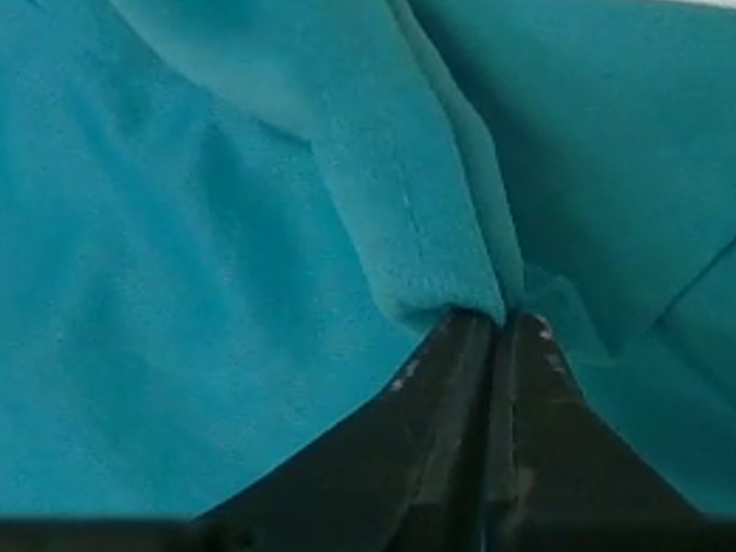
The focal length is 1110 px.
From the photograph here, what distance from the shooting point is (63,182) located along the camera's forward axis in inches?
9.10

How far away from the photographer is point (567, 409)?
10.3 cm

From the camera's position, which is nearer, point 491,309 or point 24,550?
point 24,550

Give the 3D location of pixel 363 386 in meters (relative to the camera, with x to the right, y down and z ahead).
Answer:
(0.000, 0.020, 0.208)

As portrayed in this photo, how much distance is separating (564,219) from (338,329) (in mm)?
49

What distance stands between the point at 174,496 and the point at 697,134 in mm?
130

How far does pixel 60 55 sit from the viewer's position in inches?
8.79

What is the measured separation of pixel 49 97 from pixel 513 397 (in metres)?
0.151

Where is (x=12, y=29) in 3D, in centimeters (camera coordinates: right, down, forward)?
(-6.9, -4.9, 22.7)

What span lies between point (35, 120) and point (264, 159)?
5.3 centimetres

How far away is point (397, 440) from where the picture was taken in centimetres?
9.6

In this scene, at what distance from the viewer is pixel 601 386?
0.184m

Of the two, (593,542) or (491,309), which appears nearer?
(593,542)

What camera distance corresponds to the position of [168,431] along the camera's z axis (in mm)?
233

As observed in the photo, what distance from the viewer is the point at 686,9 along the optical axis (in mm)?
168

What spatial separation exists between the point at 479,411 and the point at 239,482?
12.9 centimetres

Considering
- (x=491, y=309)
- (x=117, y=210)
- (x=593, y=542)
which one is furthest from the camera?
(x=117, y=210)

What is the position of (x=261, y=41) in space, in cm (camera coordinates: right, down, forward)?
(-1.7, -3.9, 18.8)

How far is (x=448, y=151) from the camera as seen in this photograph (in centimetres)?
17.1

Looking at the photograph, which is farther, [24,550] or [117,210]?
[117,210]

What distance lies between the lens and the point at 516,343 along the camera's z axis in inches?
4.83

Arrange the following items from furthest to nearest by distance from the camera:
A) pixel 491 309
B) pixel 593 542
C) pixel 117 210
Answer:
pixel 117 210 > pixel 491 309 > pixel 593 542

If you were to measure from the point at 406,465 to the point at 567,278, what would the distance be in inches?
3.91
